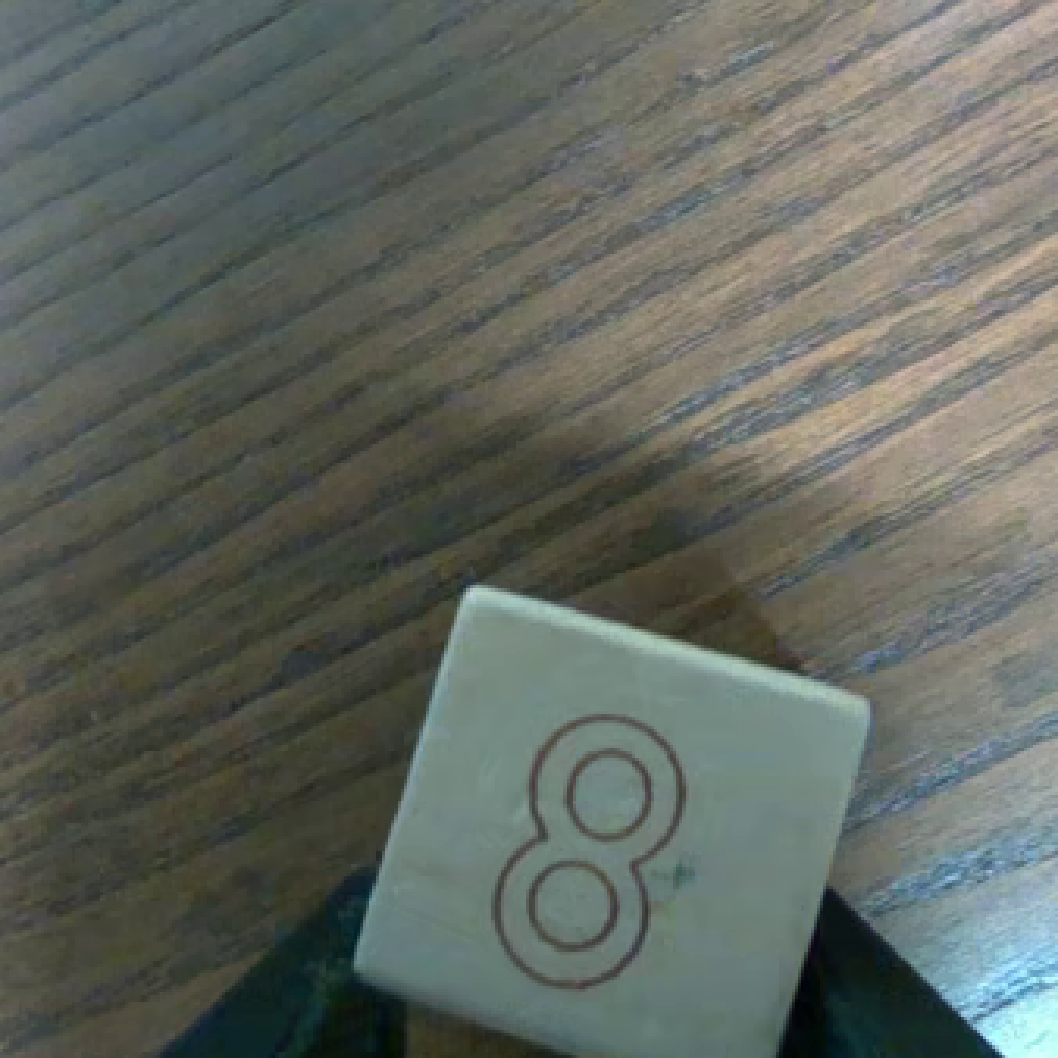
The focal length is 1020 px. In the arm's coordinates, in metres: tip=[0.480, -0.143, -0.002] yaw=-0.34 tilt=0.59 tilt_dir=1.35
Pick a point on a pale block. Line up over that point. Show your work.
Pale block: at (608, 859)
Spot straight below the gripper: (572, 924)
Gap right in the image ≈ 0.005 m
Gap up in the image ≈ 0.011 m
Image right, in the arm's axes = (cos(yaw), sin(yaw)) = (cos(-0.34), sin(-0.34)) = (0.943, -0.333)
Image up, in the arm's axes = (-sin(yaw), cos(yaw)) = (0.333, 0.943)
Move = gap right × image right + gap up × image up = 0.005 × (0.943, -0.333) + 0.011 × (0.333, 0.943) = (0.008, 0.009) m
Target = tip + move = (0.480, -0.143) + (0.008, 0.009) = (0.488, -0.134) m
Length of the move = √(0.008² + 0.009²) = 0.012 m
Lined up already (within 0.02 m)? 0.012 < 0.02, so yes
